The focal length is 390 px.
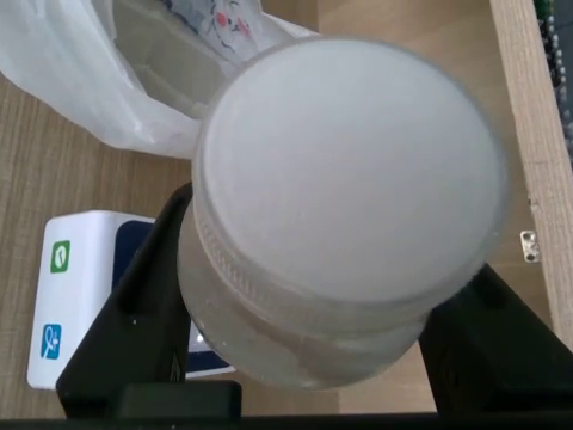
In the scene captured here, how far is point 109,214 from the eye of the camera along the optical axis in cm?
20.6

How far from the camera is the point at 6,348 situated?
0.199 meters

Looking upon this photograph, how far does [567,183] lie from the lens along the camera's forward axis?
0.759 feet

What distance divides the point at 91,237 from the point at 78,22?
11.5 centimetres

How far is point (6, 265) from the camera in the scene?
0.672ft

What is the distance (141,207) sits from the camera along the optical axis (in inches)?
11.02

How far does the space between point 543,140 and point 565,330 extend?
11.0 centimetres

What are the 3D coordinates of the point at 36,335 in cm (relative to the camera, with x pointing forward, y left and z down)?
(20.3, 13.7, 6.6)

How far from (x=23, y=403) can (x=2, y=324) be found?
45mm

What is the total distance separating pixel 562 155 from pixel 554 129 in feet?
0.056

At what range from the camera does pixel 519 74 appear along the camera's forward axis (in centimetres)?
25.7

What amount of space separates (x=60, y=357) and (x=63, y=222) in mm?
74

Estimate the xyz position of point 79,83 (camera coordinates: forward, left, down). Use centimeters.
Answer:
(22.1, 12.3, -7.9)

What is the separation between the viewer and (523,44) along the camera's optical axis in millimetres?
259

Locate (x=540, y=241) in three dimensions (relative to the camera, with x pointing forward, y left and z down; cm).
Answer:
(23.2, -14.5, 1.5)

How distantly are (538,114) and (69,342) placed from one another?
0.979 ft

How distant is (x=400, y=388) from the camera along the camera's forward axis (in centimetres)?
34.5

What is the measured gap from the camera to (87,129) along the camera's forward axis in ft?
0.758
